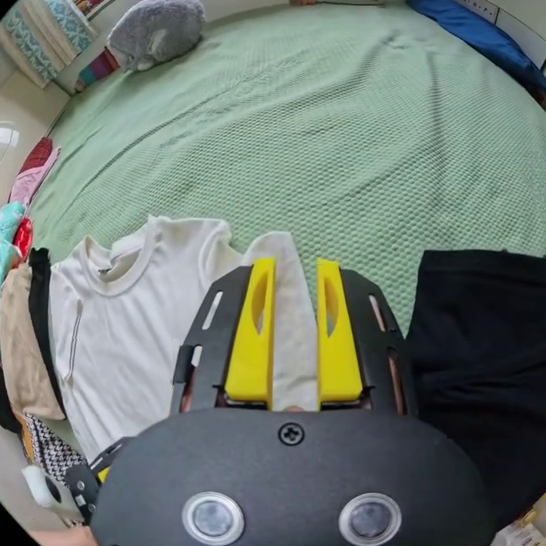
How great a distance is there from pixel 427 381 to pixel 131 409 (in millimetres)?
362

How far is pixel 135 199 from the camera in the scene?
31.5 cm

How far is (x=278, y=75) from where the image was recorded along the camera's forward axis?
0.32 metres

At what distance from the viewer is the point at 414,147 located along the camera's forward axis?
20.8cm

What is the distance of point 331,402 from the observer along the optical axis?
5.9 cm

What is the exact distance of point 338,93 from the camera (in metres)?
0.27

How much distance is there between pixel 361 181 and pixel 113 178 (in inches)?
18.08

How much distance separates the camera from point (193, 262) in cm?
25.3

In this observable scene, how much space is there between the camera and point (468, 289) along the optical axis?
121mm

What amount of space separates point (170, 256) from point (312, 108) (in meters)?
0.29

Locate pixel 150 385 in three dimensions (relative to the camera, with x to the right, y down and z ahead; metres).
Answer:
(-0.162, 0.144, 0.239)

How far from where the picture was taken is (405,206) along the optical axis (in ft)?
0.65

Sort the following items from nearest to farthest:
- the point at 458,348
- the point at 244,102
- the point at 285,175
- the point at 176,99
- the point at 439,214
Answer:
the point at 458,348
the point at 439,214
the point at 285,175
the point at 244,102
the point at 176,99

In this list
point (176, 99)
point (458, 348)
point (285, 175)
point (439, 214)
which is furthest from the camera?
point (176, 99)

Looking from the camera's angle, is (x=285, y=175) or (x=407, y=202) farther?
(x=285, y=175)

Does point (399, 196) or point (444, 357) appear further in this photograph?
point (399, 196)

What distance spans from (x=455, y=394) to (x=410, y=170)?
23.2 cm

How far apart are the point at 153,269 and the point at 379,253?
272 mm

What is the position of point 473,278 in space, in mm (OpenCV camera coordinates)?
(148, 4, 119)

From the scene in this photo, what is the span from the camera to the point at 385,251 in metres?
0.19

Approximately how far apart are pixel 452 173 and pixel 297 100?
251mm

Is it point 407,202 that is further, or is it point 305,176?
point 305,176

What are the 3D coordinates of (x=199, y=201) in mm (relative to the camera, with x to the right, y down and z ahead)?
(-100, -95, 277)
